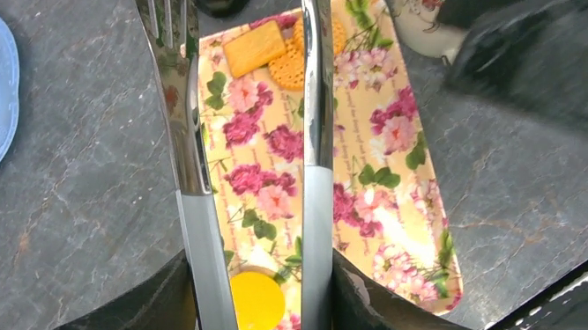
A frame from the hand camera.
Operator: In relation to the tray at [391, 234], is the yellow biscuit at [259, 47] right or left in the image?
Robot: Left.
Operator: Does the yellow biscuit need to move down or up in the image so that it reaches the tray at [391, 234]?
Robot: Down.
